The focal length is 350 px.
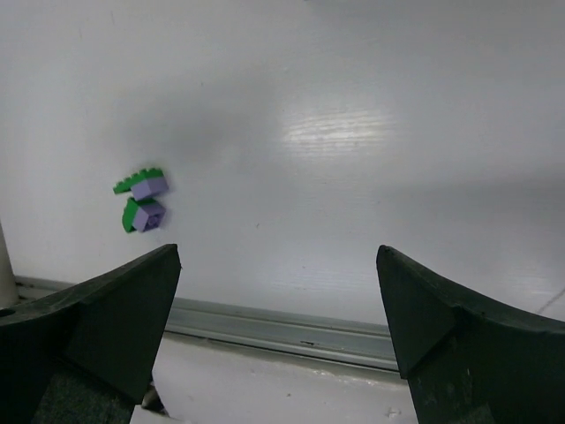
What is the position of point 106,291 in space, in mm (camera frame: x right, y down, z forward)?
(-49, 22, 92)

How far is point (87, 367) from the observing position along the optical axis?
0.084 m

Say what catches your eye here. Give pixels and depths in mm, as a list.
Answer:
- aluminium rail (282, 329): 439 mm

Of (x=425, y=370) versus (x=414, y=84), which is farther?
(x=414, y=84)

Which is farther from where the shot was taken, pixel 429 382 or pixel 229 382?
pixel 229 382

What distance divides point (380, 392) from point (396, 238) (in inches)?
7.23

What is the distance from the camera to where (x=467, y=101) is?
303 millimetres

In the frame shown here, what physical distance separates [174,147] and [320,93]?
203 mm

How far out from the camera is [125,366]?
10.2 centimetres

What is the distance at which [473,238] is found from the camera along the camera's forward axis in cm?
32.4

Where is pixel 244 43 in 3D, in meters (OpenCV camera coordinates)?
(-0.049, -0.181, 0.376)

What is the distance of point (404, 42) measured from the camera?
314 mm

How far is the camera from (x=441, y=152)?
1.050ft

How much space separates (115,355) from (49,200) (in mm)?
590

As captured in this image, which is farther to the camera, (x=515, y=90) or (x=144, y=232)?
(x=144, y=232)

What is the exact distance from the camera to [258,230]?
1.369ft

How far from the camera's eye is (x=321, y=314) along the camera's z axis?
406 millimetres

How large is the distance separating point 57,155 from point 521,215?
623 mm
